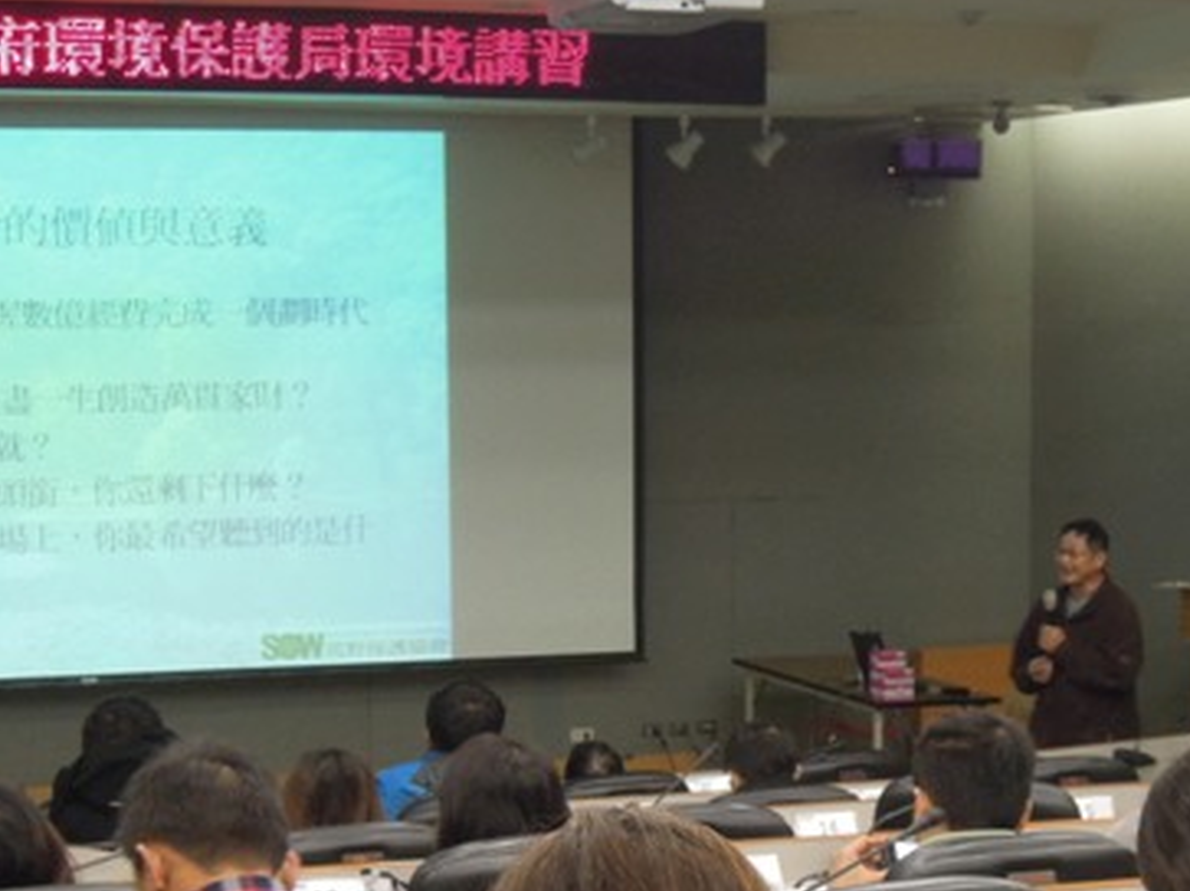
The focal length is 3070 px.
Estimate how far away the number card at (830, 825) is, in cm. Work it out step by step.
Opposite edges: (790, 823), (859, 822)
Real span ≈ 16.8 cm
Apparent span = sqrt((859 - 790)^2 + (823 - 822)^2) = 69 px
Depth = focal length * real span / apparent span = 3070 * 16.8 / 69 = 747.5 cm
